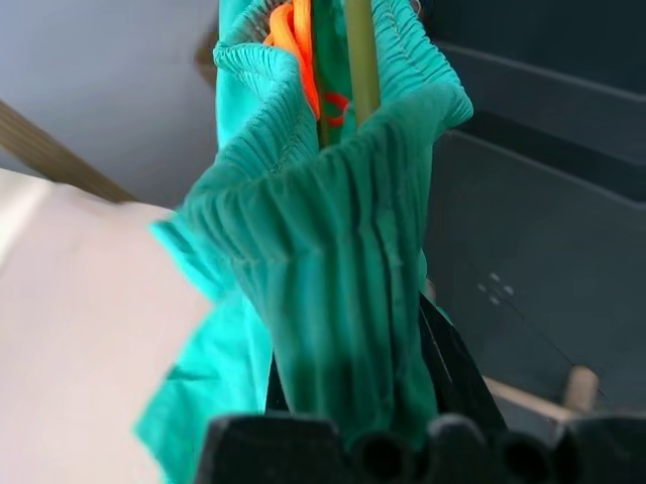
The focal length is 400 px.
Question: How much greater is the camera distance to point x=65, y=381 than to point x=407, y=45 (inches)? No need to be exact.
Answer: 8

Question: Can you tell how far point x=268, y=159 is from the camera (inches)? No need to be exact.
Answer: 4

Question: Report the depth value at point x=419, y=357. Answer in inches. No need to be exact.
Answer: 3

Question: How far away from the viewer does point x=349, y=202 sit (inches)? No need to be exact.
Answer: 3

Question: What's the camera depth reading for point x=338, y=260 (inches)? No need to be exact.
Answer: 3

